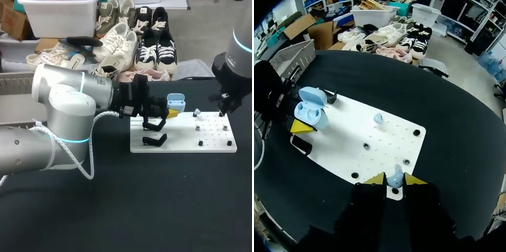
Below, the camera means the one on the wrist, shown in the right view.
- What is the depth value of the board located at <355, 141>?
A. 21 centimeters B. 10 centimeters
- A
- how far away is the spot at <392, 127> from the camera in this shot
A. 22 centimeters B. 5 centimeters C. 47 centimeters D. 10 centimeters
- A
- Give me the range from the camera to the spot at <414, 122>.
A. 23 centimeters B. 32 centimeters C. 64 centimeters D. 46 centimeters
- A
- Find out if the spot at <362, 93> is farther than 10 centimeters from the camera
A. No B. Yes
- B
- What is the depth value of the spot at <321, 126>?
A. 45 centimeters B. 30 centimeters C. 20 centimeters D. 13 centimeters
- D
